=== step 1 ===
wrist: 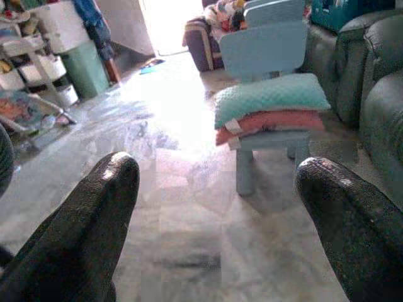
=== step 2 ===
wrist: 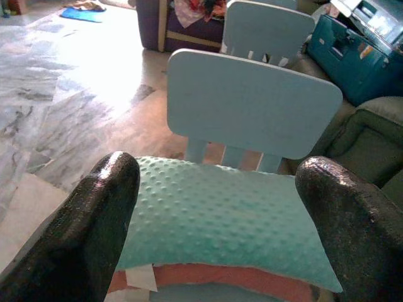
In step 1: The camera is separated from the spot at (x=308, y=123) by 38.5 inches.
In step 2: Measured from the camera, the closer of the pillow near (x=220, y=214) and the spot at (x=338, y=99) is the pillow near (x=220, y=214).
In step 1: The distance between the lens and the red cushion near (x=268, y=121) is 39.1 inches.
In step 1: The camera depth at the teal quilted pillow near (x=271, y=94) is 37.9 inches.
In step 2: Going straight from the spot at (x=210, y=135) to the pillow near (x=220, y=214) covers 7.9 inches.
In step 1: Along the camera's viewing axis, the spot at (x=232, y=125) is 39.1 inches out.
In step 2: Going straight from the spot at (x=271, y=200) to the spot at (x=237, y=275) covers 5.9 inches.
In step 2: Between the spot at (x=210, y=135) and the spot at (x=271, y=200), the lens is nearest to the spot at (x=271, y=200).
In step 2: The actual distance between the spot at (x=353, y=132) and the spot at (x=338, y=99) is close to 13.9 inches.
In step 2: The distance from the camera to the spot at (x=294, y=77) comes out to 20.5 inches.
